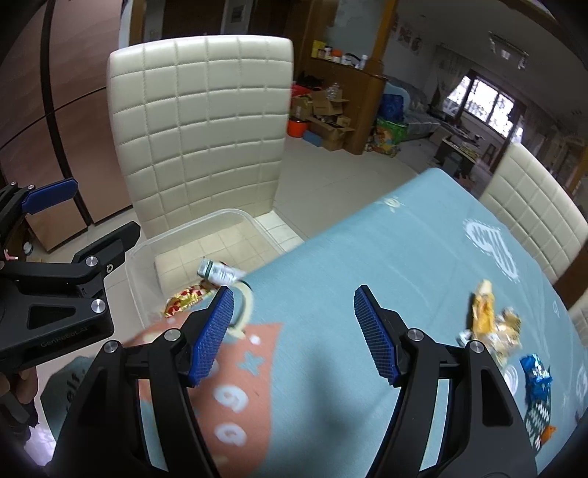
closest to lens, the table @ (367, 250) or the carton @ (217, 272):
the table
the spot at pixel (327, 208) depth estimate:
1.496 metres
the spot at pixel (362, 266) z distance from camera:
0.223 metres
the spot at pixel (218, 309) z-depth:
0.095 metres
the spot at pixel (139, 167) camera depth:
0.349 metres
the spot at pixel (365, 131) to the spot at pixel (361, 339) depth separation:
1.843 metres
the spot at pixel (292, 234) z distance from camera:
0.668 metres
